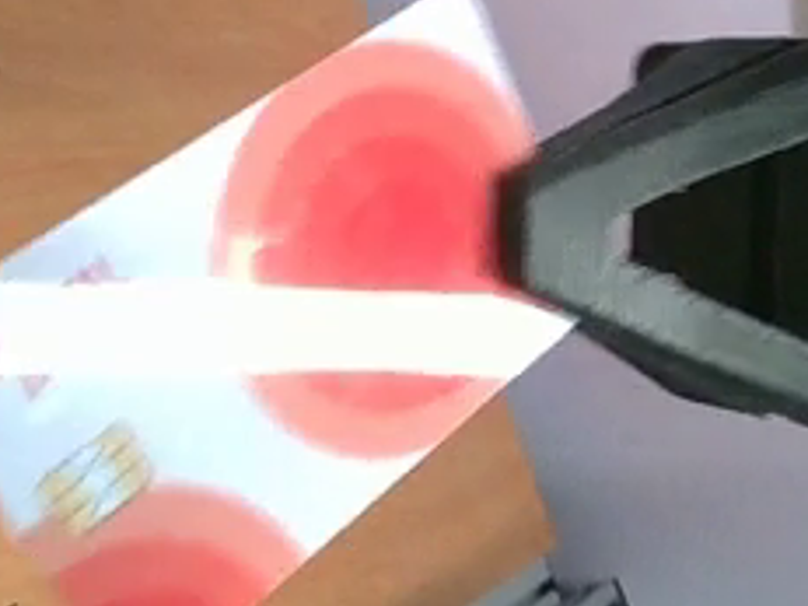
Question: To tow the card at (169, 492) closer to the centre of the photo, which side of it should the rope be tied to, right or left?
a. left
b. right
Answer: b.

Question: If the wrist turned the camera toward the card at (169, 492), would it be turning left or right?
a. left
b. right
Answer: a.

